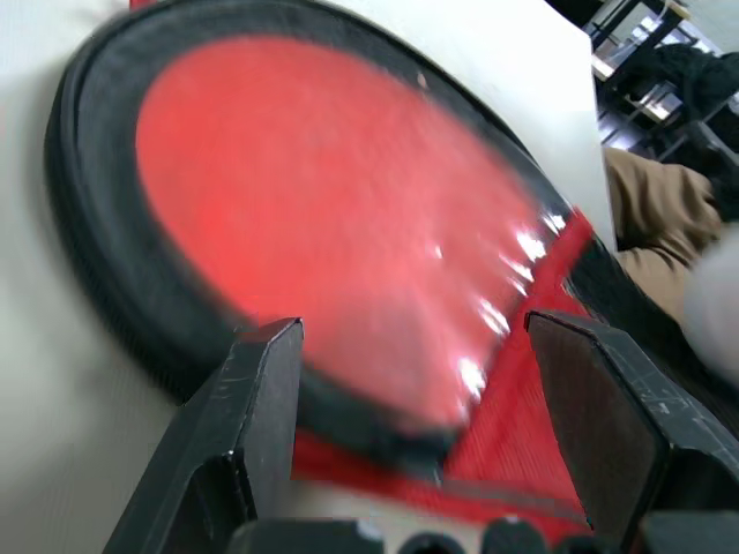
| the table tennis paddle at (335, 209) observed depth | 152 millimetres |
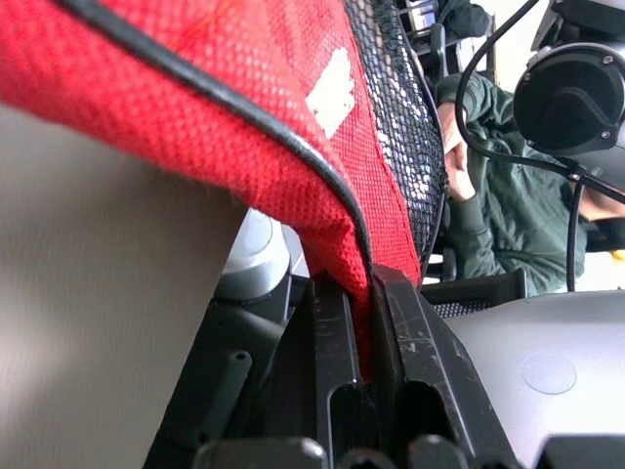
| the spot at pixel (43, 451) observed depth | 78 millimetres |
